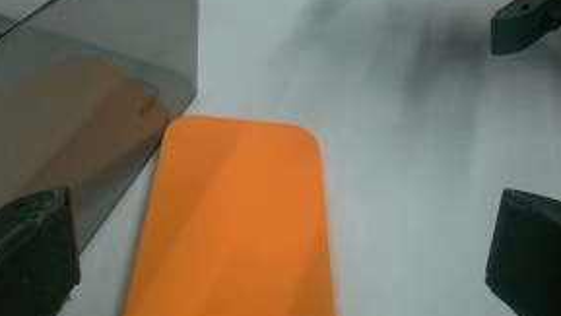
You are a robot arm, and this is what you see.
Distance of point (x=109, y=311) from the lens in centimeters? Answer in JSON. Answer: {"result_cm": 15.0}
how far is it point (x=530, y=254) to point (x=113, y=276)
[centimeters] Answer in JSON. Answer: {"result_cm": 13.9}
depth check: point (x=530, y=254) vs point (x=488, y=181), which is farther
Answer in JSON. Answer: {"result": "point (x=488, y=181)"}
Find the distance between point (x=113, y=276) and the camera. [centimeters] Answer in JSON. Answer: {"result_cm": 15.8}
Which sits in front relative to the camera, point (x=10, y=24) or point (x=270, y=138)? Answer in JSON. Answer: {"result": "point (x=270, y=138)"}
